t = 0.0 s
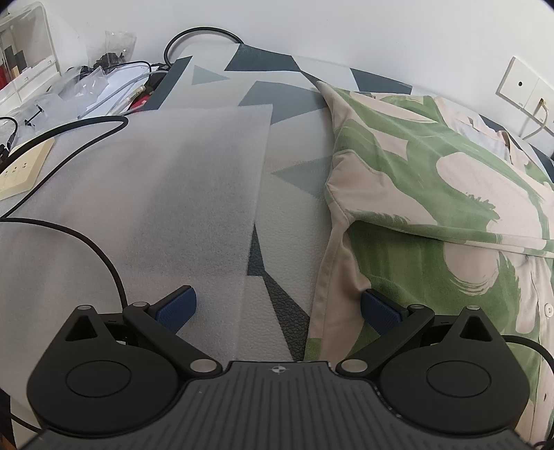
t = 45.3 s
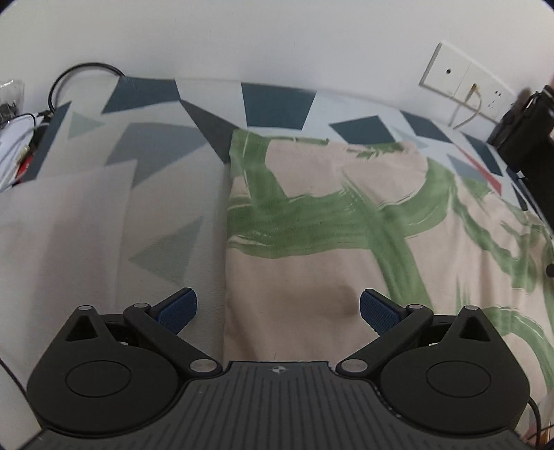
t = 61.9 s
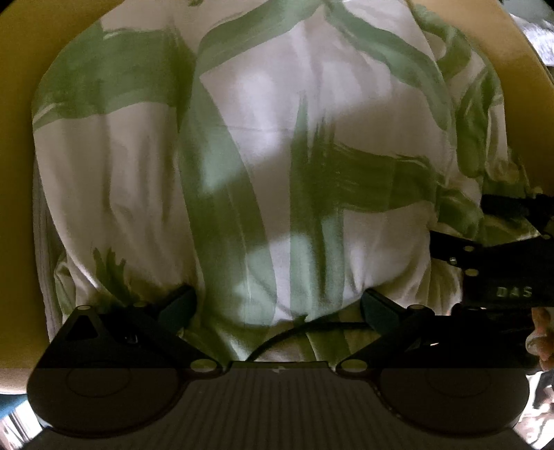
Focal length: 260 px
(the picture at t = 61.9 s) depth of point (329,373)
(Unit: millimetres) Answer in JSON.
{"estimate_mm": 56}
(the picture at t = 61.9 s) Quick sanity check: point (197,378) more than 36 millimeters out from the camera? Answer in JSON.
{"estimate": true}
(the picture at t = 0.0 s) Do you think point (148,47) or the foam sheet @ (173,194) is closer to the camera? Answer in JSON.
{"estimate": "foam sheet @ (173,194)"}
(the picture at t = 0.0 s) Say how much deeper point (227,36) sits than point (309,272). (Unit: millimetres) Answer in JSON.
{"estimate_mm": 161}
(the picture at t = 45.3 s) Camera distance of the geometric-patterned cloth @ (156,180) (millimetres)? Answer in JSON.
{"estimate_mm": 201}
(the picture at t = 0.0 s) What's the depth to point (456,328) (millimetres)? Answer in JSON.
{"estimate_mm": 68}
